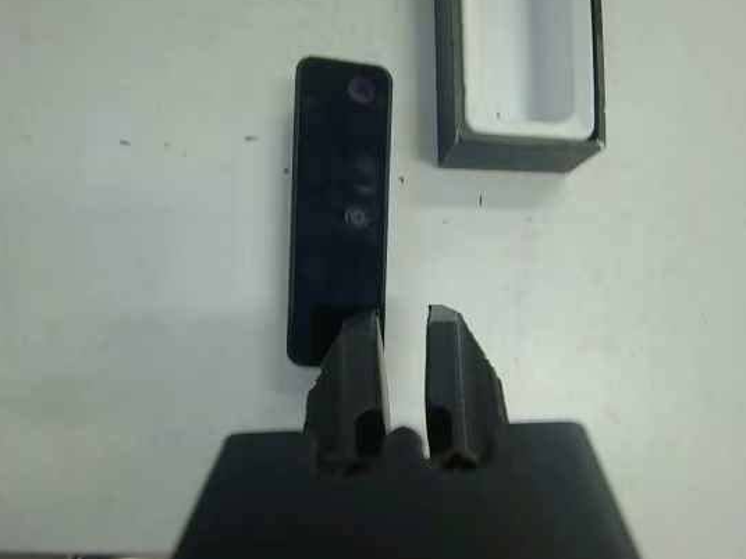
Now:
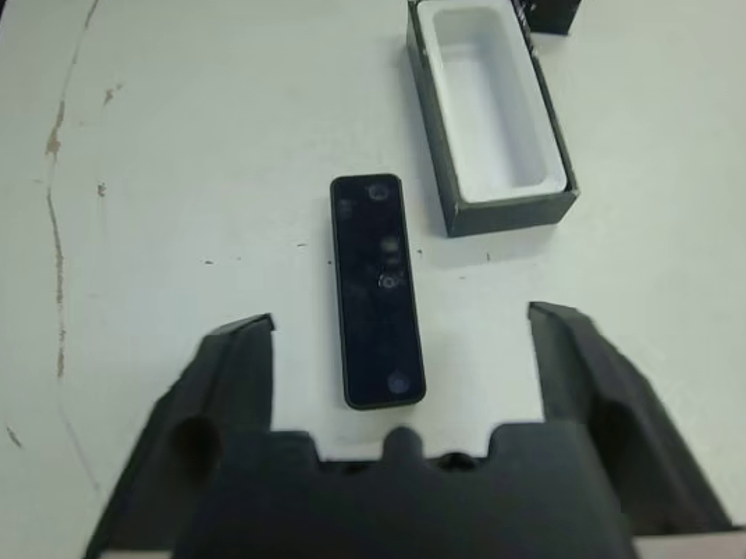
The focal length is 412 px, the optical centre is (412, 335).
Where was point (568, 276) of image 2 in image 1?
[565, 240]
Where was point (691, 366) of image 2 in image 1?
[663, 361]
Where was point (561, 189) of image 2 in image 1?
[585, 136]
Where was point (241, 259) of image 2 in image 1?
[168, 146]
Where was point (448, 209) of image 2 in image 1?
[446, 133]
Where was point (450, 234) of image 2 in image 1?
[441, 163]
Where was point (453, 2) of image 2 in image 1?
out of view
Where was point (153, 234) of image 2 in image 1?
[51, 91]
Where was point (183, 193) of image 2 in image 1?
[94, 38]
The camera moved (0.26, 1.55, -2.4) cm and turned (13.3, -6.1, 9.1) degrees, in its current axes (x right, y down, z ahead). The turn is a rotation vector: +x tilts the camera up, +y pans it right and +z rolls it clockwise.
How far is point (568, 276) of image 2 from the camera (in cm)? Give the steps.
Match in image 1: (565, 240)
Lens distortion: small
Without the rotation = (565, 240) rotated by (-13.3, 6.1, -9.1) degrees = (601, 308)
Disparity in x = 601 - 568 = 33 px
Pixels from centre = 601 - 412 = 189 px
Depth = (focal length * move right - pixels from centre * move ahead) / disparity = (412 * 0.26 - 189 * (-2.4)) / 33 = (107.12 - (-453.6)) / 33 = 560.72 / 33 = 17.0 cm
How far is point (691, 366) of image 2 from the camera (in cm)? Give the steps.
Match in image 1: (663, 361)
Lens distortion: small
Without the rotation = (663, 361) rotated by (-13.3, 6.1, -9.1) degrees = (746, 417)
Disparity in x = 746 - 691 = 55 px
Pixels from centre = 746 - 412 = 334 px
Depth = (focal length * move right - pixels from centre * move ahead) / disparity = (412 * 0.26 - 334 * (-2.4)) / 55 = (107.12 - (-801.6)) / 55 = 908.72 / 55 = 16.5 cm
